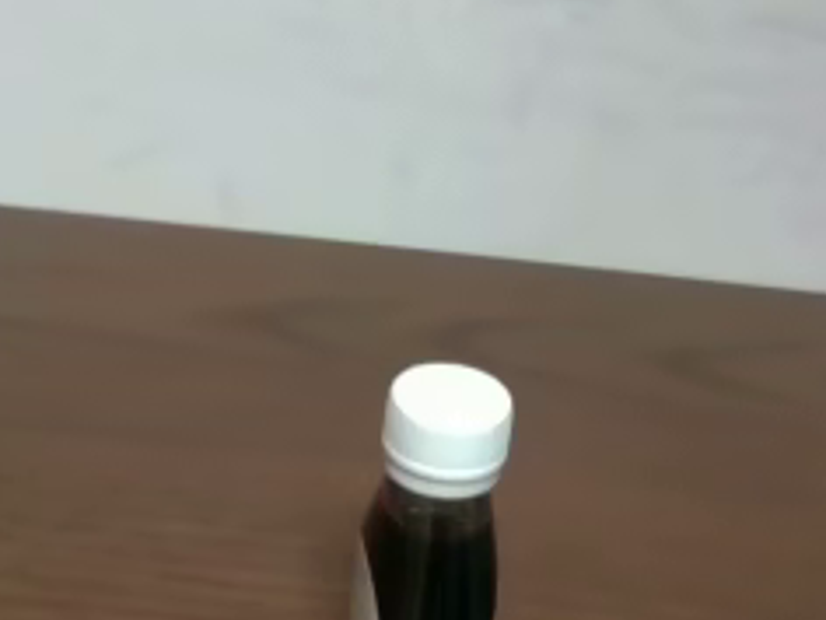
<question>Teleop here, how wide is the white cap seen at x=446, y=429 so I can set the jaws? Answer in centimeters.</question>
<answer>2.8 cm</answer>
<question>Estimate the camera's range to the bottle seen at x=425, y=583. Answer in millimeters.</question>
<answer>276 mm</answer>
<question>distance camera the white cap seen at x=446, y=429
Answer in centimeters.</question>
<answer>25.9 cm</answer>
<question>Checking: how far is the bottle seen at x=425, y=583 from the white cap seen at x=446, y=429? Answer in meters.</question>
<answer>0.041 m</answer>
